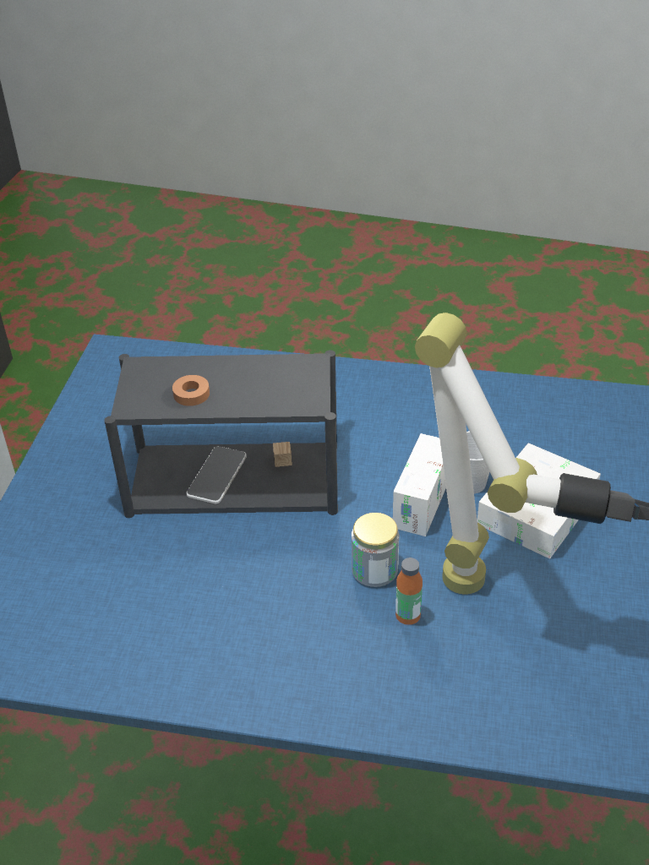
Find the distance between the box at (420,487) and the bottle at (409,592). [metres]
About 0.24 meters
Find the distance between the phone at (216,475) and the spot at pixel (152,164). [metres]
About 2.92 meters
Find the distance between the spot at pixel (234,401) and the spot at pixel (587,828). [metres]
About 1.37 meters
